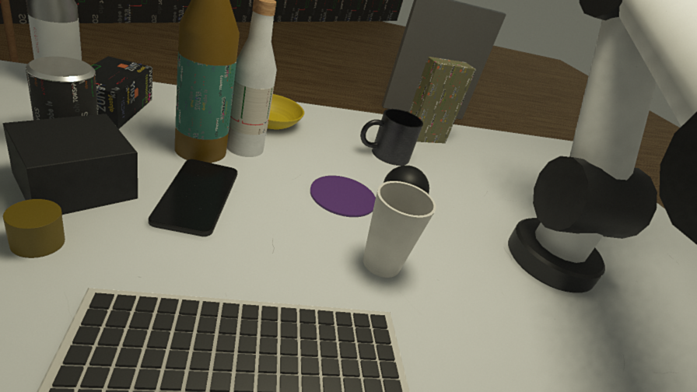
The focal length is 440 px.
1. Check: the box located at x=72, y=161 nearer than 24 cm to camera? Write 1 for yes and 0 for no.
0
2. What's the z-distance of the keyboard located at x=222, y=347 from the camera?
Roughly 39 cm from the viewpoint.
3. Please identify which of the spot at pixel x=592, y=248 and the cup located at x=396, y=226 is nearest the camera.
The closer one is the cup located at x=396, y=226.
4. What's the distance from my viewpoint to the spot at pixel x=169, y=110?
Approximately 76 cm.
